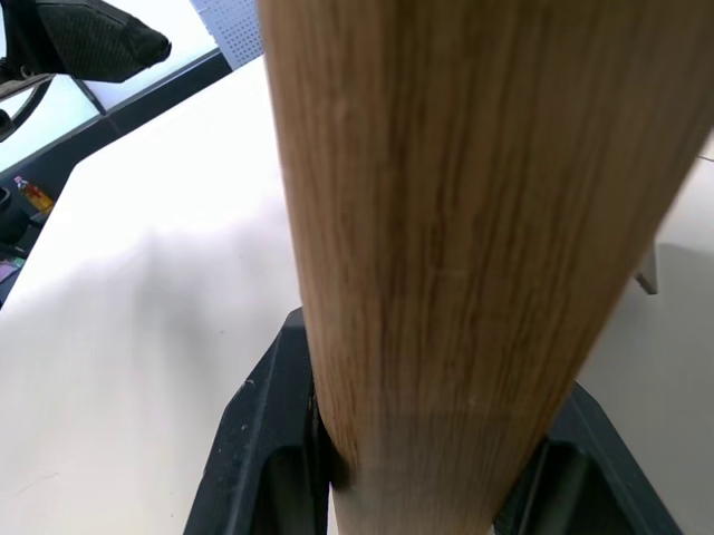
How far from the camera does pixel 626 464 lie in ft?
0.185

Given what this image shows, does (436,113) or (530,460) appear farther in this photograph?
(530,460)

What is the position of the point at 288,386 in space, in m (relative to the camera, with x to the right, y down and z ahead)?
(-0.009, 0.017, 0.063)

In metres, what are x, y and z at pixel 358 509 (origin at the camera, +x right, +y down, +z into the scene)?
(0.002, 0.038, 0.068)

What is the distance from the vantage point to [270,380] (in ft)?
0.214

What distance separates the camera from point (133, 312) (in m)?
0.287

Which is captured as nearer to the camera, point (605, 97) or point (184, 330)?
point (605, 97)

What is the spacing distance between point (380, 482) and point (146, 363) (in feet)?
0.707

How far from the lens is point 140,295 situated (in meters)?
0.299

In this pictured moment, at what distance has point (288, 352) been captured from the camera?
70mm

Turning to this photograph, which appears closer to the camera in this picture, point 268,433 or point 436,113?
point 436,113

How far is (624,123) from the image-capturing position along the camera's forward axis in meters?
0.035

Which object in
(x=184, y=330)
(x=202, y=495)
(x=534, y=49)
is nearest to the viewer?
(x=534, y=49)

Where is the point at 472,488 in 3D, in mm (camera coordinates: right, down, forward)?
(17, 32, 62)

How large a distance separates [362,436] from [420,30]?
46 millimetres

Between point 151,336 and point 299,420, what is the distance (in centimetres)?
23.1

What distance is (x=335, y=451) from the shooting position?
0.061 metres

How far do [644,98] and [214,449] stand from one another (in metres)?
0.061

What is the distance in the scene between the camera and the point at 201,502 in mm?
55

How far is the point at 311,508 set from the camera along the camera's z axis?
6.0 centimetres

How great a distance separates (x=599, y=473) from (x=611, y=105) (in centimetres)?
4.5

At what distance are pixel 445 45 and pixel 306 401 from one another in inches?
1.84

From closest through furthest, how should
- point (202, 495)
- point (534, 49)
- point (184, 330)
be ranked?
point (534, 49)
point (202, 495)
point (184, 330)
